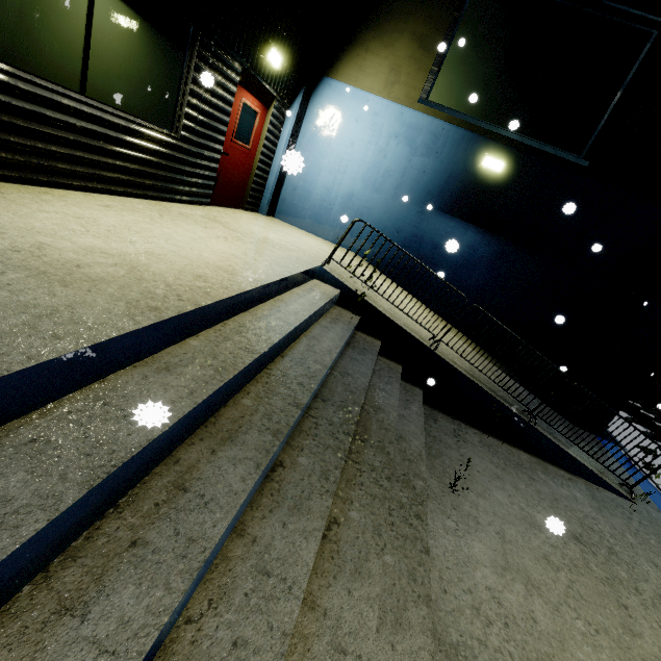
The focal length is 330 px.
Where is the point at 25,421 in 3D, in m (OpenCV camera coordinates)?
(-1.34, 0.40, 1.47)

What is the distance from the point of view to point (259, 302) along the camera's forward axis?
146 inches

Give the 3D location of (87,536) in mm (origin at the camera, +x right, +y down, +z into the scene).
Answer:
(-1020, 867, 1404)

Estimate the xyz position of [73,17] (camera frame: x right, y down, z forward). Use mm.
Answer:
(-2624, -3198, 3401)

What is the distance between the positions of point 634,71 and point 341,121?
19.8 feet

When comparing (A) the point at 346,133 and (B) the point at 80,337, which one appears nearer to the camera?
(B) the point at 80,337

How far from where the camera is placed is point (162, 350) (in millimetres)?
2303

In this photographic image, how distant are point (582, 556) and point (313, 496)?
377 centimetres

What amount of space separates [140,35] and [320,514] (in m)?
5.68

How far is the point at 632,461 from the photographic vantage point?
23.9 feet

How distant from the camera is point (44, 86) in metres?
3.32

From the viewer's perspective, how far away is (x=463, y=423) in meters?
5.83

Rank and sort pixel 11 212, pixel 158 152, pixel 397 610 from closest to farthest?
pixel 397 610, pixel 11 212, pixel 158 152

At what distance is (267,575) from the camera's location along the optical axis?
5.81 feet

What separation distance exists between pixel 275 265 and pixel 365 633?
12.4ft

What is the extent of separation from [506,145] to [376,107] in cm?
311

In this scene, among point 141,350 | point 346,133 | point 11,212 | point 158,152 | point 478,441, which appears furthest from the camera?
point 346,133

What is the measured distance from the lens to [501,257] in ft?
26.7

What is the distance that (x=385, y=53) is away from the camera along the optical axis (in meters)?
7.56

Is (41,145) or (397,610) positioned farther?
(41,145)

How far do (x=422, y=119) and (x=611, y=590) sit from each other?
8820mm

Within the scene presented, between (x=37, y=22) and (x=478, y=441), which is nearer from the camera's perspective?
(x=37, y=22)

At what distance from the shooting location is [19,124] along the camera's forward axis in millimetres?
3268
